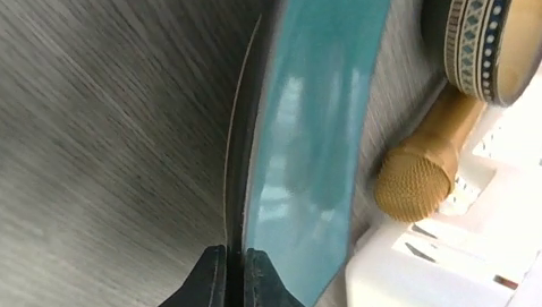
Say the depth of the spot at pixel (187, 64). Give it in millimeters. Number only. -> 185
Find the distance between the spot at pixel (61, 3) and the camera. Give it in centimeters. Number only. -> 14.1
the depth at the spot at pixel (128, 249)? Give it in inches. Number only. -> 7.4
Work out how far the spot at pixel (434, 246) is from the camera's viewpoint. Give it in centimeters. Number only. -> 31.0
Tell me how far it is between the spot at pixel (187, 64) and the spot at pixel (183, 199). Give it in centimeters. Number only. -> 5.6
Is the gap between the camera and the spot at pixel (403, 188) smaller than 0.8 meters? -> Yes.
